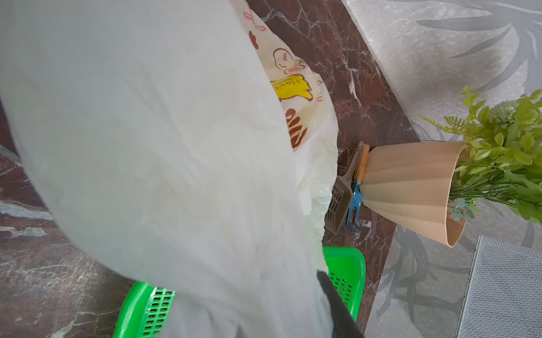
Q: Tell me which of the spot at x=391, y=303 and the spot at x=397, y=196 is more distant from the lens.
A: The spot at x=391, y=303 is the farther one.
Q: How distant is the spot at x=391, y=303 from the spot at x=73, y=303?
A: roughly 79.5 centimeters
Q: Estimate the distance that separates the spot at x=397, y=196 and the spot at x=47, y=223.
A: My estimate is 51.4 centimeters.
Q: How far is the spot at x=47, y=223 from where the picture was taken?
A: About 20.8 centimeters.
Q: Let me know the depth of the spot at x=380, y=156.
A: Its depth is about 48.1 centimeters.
Q: Could you estimate how far the spot at x=73, y=303 is from the camera?
A: I'd estimate 22.7 centimeters.
